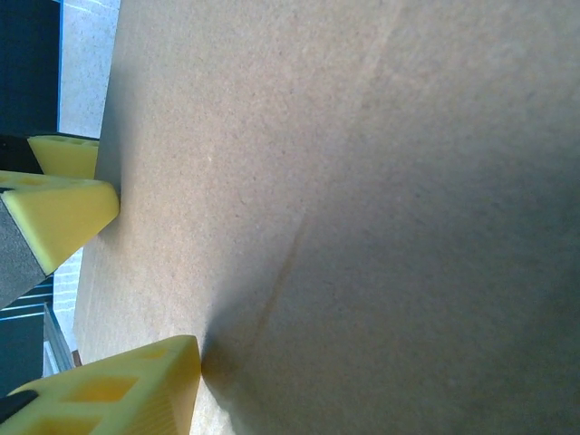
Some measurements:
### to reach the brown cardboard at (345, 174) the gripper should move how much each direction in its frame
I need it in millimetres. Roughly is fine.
right: 9 / up: 51 / back: 5

